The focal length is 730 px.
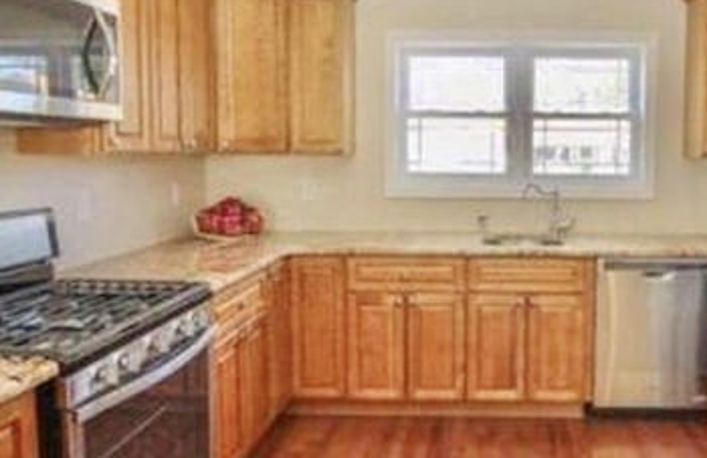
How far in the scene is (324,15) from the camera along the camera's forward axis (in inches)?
161

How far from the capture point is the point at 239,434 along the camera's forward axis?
3222 millimetres

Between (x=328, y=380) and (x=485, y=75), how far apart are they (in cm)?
197

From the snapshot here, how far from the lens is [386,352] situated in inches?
151

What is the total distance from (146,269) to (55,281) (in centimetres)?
41

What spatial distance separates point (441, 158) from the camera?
4398mm

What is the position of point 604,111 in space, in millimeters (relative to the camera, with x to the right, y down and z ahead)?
(1502, -699, 4187)

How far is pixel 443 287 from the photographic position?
148 inches

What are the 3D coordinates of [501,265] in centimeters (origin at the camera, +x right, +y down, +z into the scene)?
(76, 19, 370)

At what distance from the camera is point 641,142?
164 inches

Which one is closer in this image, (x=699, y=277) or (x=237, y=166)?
(x=699, y=277)

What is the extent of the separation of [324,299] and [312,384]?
17.5 inches

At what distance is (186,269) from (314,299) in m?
0.87

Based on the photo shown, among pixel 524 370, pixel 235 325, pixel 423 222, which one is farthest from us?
pixel 423 222

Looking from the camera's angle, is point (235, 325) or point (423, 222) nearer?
point (235, 325)

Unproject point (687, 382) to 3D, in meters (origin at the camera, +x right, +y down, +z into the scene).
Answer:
(1.72, 0.80, 3.62)

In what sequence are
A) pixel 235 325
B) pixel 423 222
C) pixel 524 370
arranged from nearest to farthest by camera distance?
pixel 235 325
pixel 524 370
pixel 423 222

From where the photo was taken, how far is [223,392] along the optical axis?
9.99 feet

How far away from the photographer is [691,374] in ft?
11.8

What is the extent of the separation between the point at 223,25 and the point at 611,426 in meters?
2.89

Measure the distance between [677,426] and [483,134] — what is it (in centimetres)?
195

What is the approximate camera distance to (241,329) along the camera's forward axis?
3.21 meters
